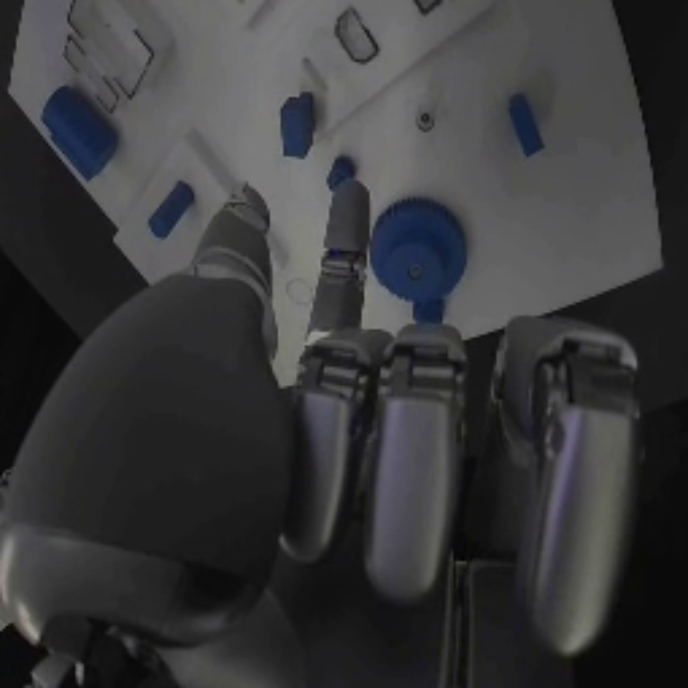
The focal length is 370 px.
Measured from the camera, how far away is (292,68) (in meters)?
0.168

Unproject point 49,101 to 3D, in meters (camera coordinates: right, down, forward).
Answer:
(-0.210, -0.142, 0.182)

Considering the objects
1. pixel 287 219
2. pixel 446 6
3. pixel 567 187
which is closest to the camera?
pixel 446 6

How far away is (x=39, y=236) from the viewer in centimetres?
34.9

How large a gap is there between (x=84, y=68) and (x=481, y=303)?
30.8 cm

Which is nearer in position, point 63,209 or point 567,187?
point 567,187

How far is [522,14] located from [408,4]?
54mm

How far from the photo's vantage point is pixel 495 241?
214 mm

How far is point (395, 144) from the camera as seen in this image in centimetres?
19.2

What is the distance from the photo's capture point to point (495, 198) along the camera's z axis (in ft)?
0.645

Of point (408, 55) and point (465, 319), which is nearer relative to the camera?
point (408, 55)

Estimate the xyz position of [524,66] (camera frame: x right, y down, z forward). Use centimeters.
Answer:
(9.3, -10.2, 14.8)

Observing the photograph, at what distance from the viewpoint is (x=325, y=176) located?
216 mm

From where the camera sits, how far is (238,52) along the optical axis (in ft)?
0.566

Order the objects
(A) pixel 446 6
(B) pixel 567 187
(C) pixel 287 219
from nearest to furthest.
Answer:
(A) pixel 446 6 < (B) pixel 567 187 < (C) pixel 287 219

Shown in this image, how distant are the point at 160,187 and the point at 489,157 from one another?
222 mm

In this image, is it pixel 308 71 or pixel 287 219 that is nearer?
pixel 308 71

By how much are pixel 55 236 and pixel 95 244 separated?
0.083m

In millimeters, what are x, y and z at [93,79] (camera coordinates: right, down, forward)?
(-170, -148, 184)

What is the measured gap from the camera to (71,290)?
407 millimetres

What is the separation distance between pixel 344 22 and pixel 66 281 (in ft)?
1.503

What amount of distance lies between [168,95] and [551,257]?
26.0cm

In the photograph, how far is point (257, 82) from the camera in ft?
0.601
